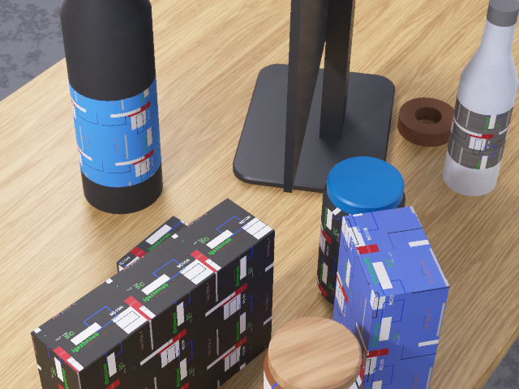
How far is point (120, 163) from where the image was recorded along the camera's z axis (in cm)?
110.8

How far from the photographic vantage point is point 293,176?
98.6 centimetres

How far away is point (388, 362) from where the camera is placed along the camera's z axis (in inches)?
36.76

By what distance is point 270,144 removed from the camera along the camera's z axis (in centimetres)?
123.1

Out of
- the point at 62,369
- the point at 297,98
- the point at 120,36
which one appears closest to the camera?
the point at 62,369

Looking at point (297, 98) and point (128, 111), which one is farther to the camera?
point (128, 111)

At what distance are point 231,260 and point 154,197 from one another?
0.962 feet

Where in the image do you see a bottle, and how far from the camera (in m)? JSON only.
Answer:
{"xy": [484, 106], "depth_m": 1.102}

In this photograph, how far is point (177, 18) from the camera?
143.3 cm

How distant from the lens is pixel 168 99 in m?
1.305

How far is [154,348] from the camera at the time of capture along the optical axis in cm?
87.1

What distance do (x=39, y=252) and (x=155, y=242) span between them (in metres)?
0.128

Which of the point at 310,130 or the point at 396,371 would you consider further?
the point at 310,130

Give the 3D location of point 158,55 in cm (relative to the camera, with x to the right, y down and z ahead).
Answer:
(-12.9, -17.8, 137.1)

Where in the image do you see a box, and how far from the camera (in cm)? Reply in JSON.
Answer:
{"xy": [169, 313], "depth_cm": 86.2}

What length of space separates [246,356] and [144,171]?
0.800 ft

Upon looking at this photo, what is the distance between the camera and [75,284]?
108.4cm

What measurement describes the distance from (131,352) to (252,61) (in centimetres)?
60.0

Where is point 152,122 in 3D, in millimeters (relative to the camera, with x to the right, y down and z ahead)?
(-110, -74, 1104)
